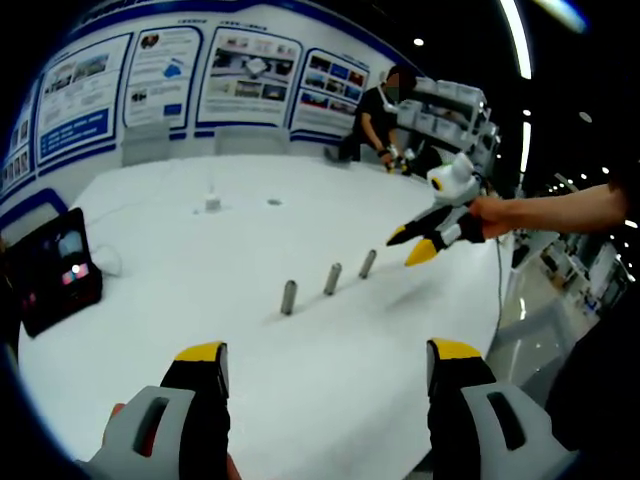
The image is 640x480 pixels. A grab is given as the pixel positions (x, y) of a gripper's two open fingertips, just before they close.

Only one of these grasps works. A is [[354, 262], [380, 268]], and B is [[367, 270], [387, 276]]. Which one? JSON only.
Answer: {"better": "A", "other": "slips"}

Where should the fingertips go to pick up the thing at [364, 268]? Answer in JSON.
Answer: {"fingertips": [[357, 261], [377, 268]]}

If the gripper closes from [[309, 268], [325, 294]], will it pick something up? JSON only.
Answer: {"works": false, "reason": "misses"}

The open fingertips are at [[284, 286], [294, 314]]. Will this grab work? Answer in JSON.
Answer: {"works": true}

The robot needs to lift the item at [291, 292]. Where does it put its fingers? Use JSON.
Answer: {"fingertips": [[269, 302], [307, 297]]}

